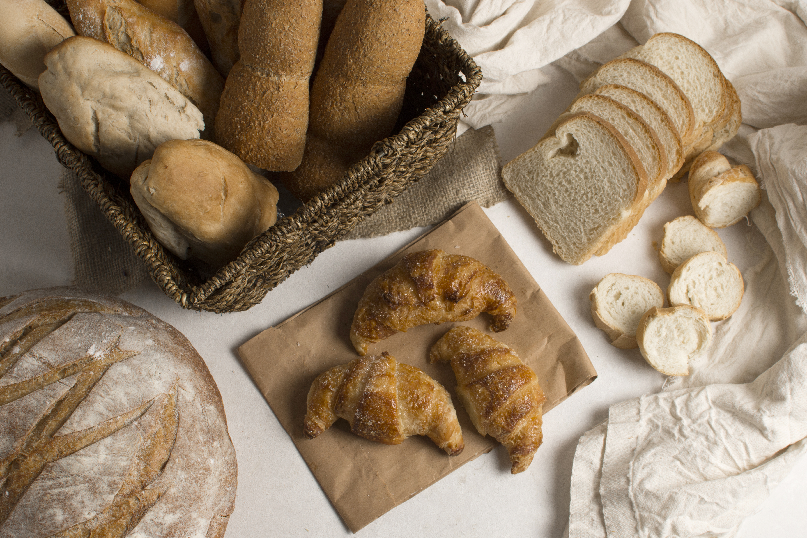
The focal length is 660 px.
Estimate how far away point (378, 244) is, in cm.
56.7
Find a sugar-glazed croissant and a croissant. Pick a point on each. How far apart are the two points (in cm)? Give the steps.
Sugar-glazed croissant: pixel (383, 403), depth: about 49.2 cm
Croissant: pixel (429, 297), depth: about 50.4 cm
Difference across the image: about 8.7 cm
Depth difference = 50.4 - 49.2 = 1.2 cm
Straight-line distance = sqrt(difference across the image^2 + depth difference^2) = sqrt(8.7^2 + 1.2^2) = 8.8 cm
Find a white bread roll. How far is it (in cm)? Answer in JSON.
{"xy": [114, 103], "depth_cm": 41.2}
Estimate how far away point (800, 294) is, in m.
0.528
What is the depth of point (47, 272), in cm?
55.4
